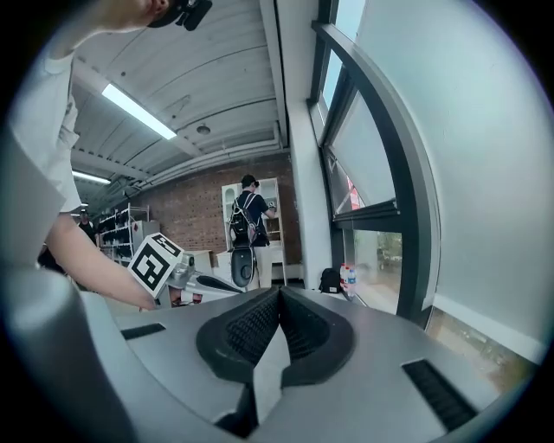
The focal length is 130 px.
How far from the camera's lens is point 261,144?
209.5cm

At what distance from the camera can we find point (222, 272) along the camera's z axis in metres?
1.882

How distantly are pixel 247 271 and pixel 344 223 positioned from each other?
115.8cm

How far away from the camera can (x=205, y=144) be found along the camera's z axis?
7.726ft

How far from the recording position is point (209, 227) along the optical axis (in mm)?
2610

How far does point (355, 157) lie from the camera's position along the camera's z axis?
89.6 centimetres

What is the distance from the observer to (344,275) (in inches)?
41.21

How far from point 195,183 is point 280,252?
2.533 m

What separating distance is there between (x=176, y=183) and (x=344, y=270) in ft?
12.725

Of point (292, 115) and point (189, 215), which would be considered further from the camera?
point (189, 215)

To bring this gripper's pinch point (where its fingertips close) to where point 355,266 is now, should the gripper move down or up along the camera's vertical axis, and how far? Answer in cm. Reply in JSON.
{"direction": "down", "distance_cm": 33.5}

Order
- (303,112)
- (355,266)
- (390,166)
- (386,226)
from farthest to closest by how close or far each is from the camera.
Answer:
(303,112), (355,266), (386,226), (390,166)

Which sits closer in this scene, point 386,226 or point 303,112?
point 386,226

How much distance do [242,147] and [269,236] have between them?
1.705 metres

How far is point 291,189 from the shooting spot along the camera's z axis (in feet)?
8.036

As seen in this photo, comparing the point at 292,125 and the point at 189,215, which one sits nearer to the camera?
the point at 292,125

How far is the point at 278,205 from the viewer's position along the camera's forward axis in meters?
2.206

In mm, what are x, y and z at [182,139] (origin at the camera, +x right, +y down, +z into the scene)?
(-1854, -1582, 1909)

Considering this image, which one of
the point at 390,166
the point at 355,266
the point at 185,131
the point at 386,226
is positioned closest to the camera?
the point at 390,166

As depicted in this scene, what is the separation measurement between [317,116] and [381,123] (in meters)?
1.254

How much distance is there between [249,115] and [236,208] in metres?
1.656

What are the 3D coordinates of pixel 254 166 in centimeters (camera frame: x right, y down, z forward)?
(-49.9, -114.7, 253.5)

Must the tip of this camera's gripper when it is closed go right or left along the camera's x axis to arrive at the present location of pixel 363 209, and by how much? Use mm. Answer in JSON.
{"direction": "right", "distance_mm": 474}

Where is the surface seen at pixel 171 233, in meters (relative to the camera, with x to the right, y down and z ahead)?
(-2.680, 0.270, 2.720)

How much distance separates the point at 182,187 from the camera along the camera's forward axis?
2714 millimetres

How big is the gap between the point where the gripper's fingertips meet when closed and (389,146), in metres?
0.574

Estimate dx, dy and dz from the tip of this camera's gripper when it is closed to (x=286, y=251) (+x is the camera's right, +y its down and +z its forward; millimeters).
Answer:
(153, 499, 2336)
